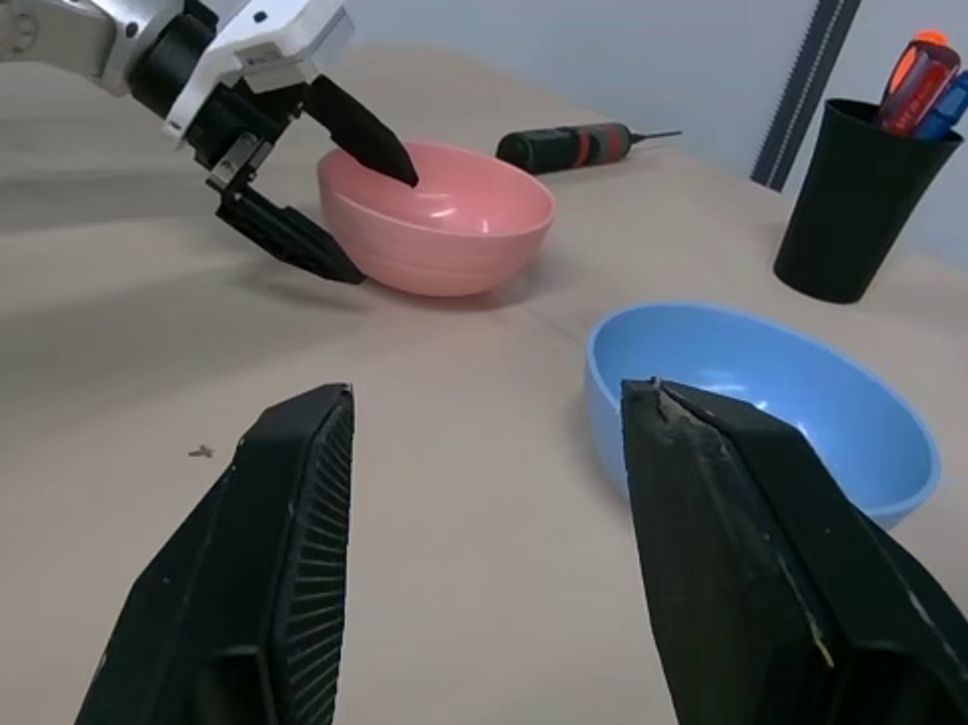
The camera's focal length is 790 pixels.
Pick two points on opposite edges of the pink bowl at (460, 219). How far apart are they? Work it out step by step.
True size ≈ 12.0 cm
Edges: (325, 219), (552, 219)
Size in pixels = 552 − 325 = 227 px
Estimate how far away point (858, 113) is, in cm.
49.8
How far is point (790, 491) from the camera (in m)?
0.067
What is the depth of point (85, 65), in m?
0.354
